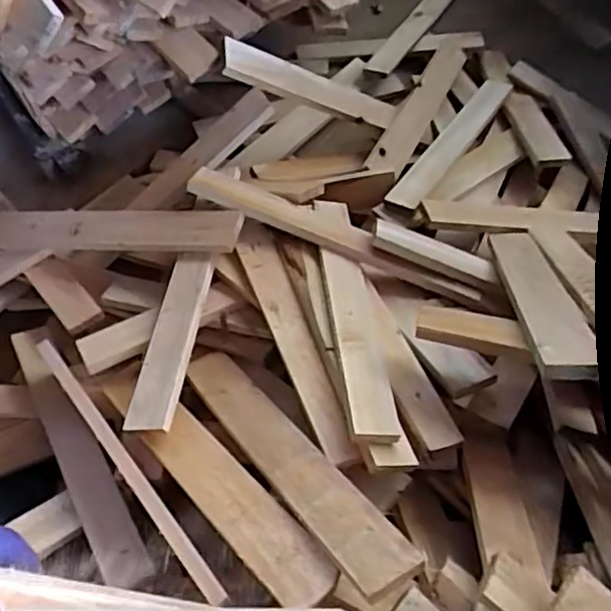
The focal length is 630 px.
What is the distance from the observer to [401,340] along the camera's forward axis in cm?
95.5

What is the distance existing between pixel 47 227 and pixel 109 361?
36.2cm

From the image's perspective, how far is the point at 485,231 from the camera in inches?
47.33

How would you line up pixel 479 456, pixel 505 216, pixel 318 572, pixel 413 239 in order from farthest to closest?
1. pixel 505 216
2. pixel 413 239
3. pixel 479 456
4. pixel 318 572

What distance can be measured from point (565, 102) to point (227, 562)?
141.3 cm

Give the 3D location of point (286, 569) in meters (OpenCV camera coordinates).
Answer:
(-0.021, 0.297, 0.706)

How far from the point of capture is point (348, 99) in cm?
134.8

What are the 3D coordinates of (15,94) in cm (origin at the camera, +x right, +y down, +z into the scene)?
(-55.0, -40.0, 119.1)

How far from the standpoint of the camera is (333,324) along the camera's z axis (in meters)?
0.94

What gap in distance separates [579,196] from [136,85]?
0.99 metres

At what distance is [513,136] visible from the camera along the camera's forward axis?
4.870 ft

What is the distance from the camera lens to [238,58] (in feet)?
3.78

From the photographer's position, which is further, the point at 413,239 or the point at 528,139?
the point at 528,139

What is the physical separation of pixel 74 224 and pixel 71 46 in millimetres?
317

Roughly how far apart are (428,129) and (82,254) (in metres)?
0.82

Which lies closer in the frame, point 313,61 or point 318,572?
point 318,572

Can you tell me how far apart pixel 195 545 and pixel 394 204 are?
0.73 metres

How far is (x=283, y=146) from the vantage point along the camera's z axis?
1528 millimetres

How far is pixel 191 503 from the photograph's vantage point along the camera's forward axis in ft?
2.63

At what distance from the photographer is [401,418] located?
83.4 cm

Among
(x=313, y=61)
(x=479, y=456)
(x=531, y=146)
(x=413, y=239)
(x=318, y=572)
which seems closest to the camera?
(x=318, y=572)

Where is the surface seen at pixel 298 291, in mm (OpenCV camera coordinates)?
(-11, -22, 1023)

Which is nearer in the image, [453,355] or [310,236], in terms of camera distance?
[453,355]
